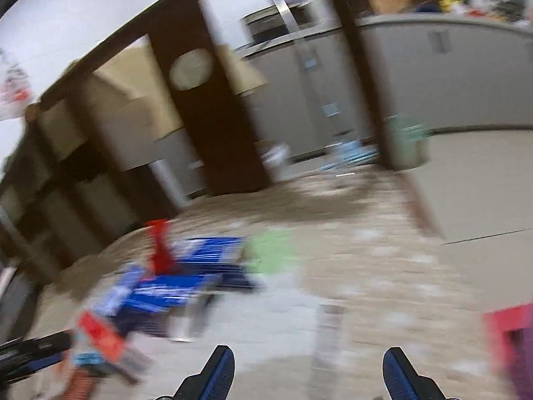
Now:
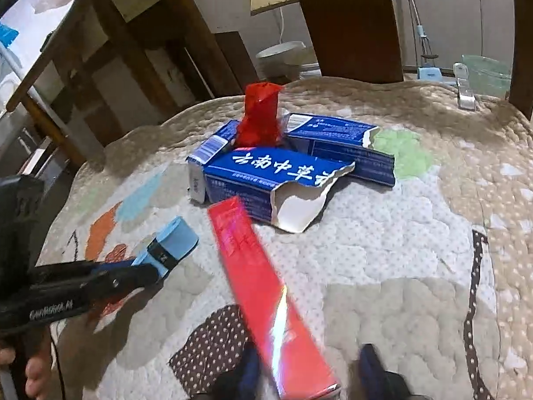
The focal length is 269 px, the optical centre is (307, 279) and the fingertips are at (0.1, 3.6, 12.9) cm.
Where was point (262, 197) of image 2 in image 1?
[157, 320]
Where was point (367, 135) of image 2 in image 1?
[231, 249]
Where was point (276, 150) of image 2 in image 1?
[172, 277]
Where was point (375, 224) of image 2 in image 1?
[242, 322]
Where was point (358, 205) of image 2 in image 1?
[230, 309]
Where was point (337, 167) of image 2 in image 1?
[209, 283]
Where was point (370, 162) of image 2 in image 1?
[237, 273]
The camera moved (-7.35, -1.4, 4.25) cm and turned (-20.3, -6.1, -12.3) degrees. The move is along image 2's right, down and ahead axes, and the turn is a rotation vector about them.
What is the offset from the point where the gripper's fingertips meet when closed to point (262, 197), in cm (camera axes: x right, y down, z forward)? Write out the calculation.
Match in image 1: (157, 320)
Lens distortion: too large to triangulate
Estimated depth ≈ 18.1 cm
Right of the camera ≈ -3.2 cm
Down from the camera ≈ -5.7 cm
Offset = (right, down, depth) − fingertips = (-3.2, -5.7, 18.1) − (0.1, 3.6, 12.9) = (-3.3, -9.3, 5.2) cm
Would closing now pinch that exact spot? no
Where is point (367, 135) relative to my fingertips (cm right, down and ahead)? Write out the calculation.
Match in image 1: (231, 249)
Lens distortion: too large to triangulate
Estimated depth ≈ 17.9 cm
Right of the camera ≈ 4.5 cm
Down from the camera ≈ -10.9 cm
Offset = (right, down, depth) − fingertips = (4.5, -10.9, 17.9) − (0.1, 3.6, 12.9) = (4.4, -14.5, 5.0) cm
Would closing now pinch that exact spot? no
